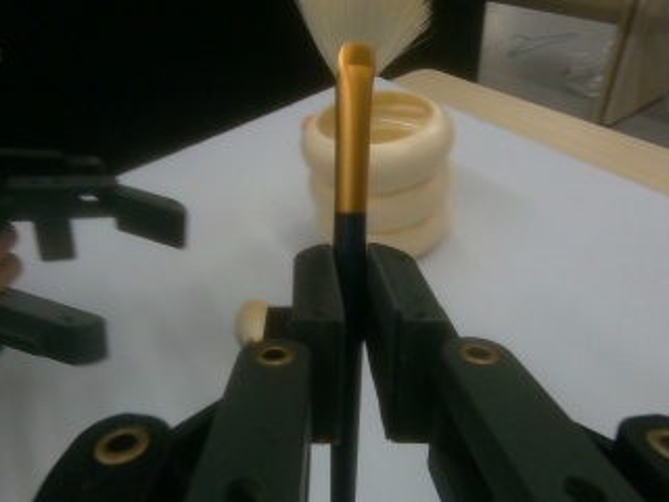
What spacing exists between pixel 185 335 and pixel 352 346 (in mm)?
251

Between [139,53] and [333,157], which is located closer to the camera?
[333,157]

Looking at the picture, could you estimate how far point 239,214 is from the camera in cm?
41.0

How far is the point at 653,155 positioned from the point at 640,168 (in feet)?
0.091

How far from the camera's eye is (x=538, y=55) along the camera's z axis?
85.23 inches

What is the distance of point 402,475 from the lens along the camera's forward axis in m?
0.231

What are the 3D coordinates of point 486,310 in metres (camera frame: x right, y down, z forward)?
(0.098, 0.039, 0.301)

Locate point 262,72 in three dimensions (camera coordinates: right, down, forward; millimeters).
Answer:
(-114, -280, 705)

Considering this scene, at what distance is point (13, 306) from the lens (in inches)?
5.99

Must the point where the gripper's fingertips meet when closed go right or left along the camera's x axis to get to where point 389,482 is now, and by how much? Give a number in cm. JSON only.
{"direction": "right", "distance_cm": 2.6}

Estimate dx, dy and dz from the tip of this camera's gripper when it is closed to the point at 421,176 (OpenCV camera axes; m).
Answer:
(0.052, -0.053, 0.178)

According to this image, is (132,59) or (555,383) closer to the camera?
(555,383)

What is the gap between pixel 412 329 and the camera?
6.8cm

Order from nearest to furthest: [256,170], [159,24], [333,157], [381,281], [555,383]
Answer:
[381,281]
[555,383]
[333,157]
[256,170]
[159,24]

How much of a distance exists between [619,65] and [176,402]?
5.657 ft

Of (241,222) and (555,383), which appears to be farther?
(241,222)

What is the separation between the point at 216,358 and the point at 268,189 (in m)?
0.191

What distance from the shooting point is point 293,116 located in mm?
544

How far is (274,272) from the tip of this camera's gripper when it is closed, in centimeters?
24.2

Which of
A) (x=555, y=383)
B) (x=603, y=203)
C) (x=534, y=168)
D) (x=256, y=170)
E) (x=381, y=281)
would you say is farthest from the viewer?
(x=256, y=170)

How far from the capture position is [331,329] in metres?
0.068

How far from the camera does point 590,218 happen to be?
354 millimetres

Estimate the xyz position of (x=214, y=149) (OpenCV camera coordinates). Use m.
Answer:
(-0.136, -0.115, 0.507)

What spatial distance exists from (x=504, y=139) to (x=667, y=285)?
205mm

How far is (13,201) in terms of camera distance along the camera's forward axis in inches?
7.90

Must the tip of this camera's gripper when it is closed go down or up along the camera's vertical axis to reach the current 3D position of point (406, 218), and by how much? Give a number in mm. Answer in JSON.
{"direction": "up", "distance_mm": 28}

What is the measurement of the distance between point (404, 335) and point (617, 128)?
1.915m
